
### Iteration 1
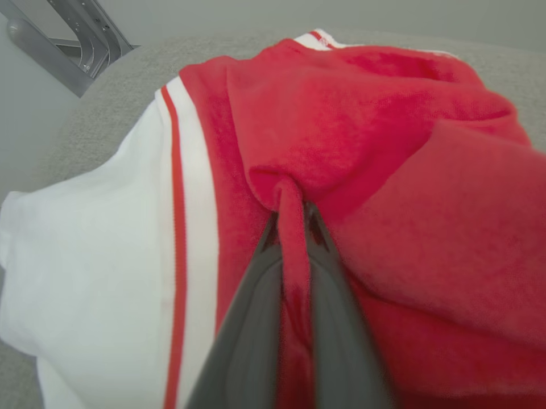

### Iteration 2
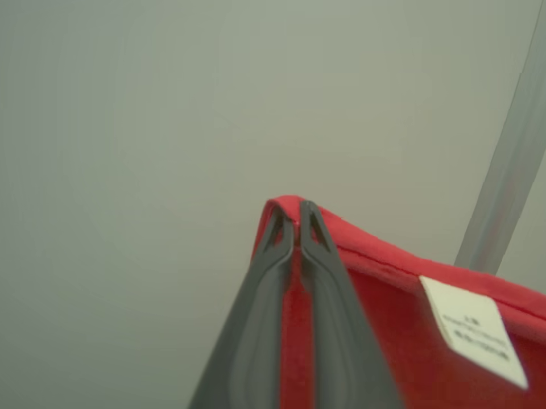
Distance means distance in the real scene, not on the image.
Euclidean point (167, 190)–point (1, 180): 7.5 inches
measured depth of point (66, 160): 12.3 inches
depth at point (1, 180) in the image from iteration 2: 12.5 inches
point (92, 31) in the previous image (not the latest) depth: 21.2 inches
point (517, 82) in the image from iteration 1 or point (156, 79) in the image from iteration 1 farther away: point (156, 79) in the image from iteration 1
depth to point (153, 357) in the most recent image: 15.7 inches
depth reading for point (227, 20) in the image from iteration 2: 10.8 inches
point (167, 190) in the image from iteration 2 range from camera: 12.9 inches
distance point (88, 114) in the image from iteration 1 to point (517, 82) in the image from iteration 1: 9.2 inches
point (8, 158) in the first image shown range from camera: 16.6 inches
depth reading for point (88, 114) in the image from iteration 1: 6.7 inches
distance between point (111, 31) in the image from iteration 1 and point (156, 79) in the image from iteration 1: 20.6 inches
